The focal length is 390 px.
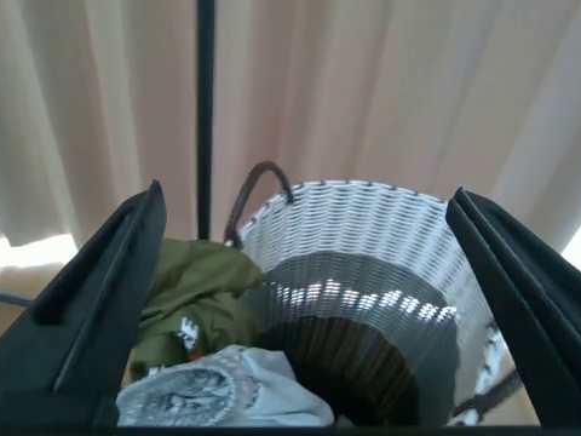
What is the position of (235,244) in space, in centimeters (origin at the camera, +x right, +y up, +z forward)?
(-6.4, -3.0, 45.8)

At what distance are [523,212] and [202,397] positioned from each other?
83.0 centimetres

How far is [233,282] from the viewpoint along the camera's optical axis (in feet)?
1.30

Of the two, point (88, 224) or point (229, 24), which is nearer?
point (229, 24)

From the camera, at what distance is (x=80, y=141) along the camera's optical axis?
34.48 inches

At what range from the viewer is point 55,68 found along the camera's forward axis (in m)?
0.78

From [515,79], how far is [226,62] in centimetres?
55.4

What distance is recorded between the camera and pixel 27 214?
99.8 centimetres

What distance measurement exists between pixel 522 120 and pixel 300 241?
1.685 feet

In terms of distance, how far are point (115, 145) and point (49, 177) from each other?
20.2cm

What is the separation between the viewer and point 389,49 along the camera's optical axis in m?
0.78

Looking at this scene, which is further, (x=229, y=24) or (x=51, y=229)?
(x=51, y=229)

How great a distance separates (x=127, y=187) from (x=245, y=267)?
64.5cm

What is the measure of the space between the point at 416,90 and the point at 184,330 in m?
0.70

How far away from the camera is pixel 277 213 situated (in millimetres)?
559

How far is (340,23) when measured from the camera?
74.5 cm

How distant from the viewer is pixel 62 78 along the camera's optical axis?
0.79 m

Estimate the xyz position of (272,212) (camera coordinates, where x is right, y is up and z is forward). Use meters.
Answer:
(-0.024, 0.007, 0.544)

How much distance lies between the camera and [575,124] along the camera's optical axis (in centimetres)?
74.6

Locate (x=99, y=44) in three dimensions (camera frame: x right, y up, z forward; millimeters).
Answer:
(-370, 337, 745)
